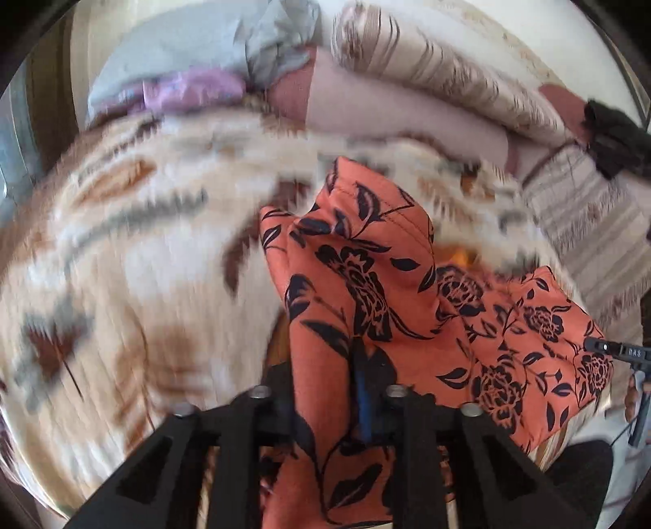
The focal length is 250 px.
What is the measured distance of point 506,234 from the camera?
0.431 metres

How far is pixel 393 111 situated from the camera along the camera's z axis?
1.600 ft

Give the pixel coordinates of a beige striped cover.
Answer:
(434, 64)

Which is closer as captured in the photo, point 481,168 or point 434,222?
point 434,222

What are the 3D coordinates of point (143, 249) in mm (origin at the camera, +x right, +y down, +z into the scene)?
(-199, -33, 220)

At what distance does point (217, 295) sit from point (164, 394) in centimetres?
10.4

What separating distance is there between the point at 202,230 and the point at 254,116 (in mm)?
352

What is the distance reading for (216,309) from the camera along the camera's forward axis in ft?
0.682

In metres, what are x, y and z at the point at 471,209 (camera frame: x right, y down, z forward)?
(0.309, -0.147, 0.445)

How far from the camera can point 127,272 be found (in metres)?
0.199

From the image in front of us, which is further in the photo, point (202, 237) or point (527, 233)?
point (527, 233)

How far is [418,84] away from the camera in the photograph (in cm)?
43.3

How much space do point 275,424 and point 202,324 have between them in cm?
15.4

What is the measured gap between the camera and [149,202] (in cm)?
25.9

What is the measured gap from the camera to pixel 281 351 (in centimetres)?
20.1

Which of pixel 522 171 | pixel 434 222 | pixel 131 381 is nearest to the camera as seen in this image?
pixel 131 381

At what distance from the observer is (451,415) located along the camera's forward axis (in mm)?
68

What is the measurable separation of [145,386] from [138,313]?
71 millimetres
